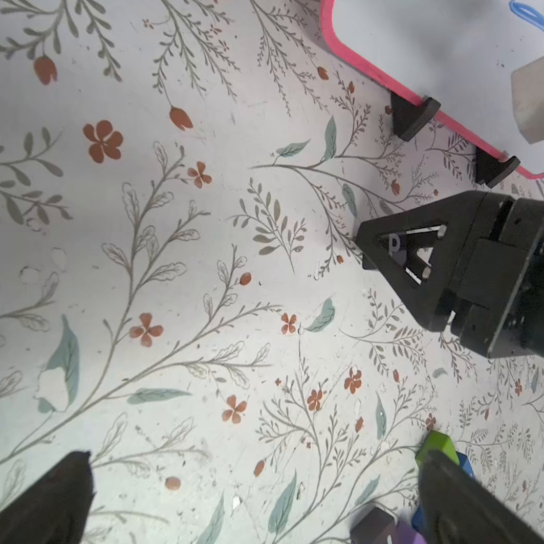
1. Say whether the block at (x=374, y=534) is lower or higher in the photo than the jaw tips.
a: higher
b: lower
b
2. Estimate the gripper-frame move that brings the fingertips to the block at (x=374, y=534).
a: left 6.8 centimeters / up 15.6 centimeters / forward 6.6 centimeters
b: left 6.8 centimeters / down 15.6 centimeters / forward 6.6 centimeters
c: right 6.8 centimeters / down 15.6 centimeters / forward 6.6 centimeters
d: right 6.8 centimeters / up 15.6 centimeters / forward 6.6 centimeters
c
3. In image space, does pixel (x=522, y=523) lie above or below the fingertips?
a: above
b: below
b
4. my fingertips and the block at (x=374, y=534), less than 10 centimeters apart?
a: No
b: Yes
a
